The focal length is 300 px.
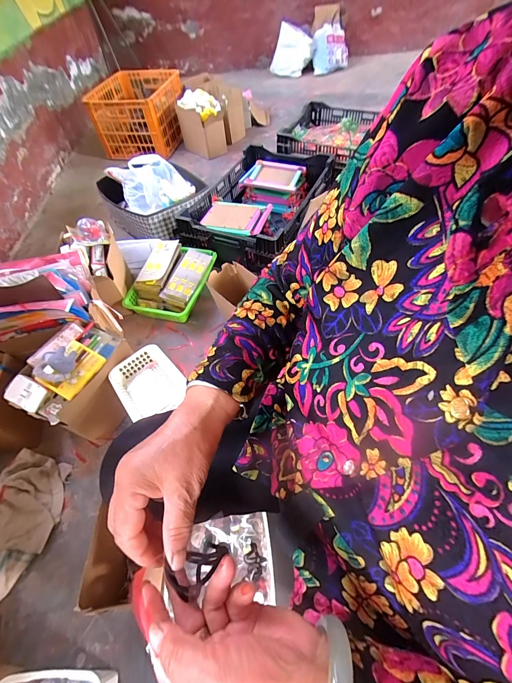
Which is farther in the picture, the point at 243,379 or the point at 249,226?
the point at 249,226

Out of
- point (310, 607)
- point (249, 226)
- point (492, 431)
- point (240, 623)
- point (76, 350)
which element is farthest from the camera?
point (249, 226)

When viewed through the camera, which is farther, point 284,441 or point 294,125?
point 294,125

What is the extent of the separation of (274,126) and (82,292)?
73.43 inches

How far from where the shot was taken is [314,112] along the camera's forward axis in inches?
58.98

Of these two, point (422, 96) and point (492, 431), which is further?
point (422, 96)

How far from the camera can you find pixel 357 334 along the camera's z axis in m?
0.219

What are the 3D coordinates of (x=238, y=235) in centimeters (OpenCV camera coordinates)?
(-5.9, -36.5, 105.1)

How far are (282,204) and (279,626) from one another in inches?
54.93

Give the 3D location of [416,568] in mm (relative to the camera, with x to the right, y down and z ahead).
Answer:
(93, 132, 176)

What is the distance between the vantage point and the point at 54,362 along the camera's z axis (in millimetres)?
633

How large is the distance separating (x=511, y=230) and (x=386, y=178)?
0.317 ft

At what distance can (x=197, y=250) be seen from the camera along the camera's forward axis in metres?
1.140

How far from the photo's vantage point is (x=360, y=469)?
207 mm

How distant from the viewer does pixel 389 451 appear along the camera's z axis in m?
0.189

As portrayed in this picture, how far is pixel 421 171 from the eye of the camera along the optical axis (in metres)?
0.167

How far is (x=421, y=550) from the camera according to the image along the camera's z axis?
174mm

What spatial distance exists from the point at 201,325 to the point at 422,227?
904mm

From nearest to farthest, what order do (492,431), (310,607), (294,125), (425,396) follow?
(492,431) → (425,396) → (310,607) → (294,125)

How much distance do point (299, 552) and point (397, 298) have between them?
0.896 feet

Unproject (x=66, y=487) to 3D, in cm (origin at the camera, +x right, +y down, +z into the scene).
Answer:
(-47.9, 36.9, 76.7)

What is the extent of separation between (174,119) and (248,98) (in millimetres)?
495

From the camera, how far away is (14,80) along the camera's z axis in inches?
68.33
